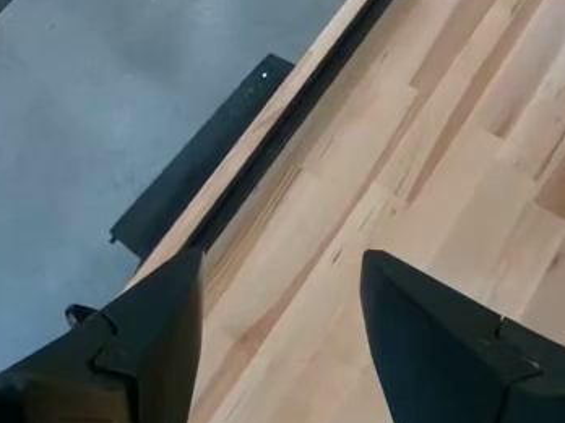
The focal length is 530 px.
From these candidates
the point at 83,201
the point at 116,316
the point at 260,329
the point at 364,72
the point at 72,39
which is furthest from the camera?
the point at 72,39

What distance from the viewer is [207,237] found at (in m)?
0.525

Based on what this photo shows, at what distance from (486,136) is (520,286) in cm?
15.6

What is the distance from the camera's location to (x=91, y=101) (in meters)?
1.538

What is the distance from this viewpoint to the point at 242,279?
520 millimetres

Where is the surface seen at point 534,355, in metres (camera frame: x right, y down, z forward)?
(0.031, 0.018, 0.068)

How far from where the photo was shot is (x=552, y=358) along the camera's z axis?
67 mm

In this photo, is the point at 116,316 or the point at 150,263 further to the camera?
the point at 150,263

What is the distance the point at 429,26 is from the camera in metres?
0.602

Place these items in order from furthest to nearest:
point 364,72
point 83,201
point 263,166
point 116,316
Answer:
1. point 83,201
2. point 364,72
3. point 263,166
4. point 116,316

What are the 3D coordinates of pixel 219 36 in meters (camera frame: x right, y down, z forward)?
(-0.196, -0.546, 1.601)

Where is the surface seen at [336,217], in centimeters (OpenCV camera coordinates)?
(5.4, 0.6, 53.7)

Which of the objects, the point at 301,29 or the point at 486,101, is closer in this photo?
the point at 486,101

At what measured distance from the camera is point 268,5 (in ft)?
5.362

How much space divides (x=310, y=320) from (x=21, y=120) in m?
1.354

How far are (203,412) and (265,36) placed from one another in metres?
1.330

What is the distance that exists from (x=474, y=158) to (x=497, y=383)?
0.524 m

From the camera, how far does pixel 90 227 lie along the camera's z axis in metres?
1.423

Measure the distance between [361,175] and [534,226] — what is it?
17.4cm

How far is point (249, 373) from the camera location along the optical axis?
19.47 inches

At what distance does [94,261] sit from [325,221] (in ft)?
3.373

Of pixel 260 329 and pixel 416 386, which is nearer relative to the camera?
pixel 416 386

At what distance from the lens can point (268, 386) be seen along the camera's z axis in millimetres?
491
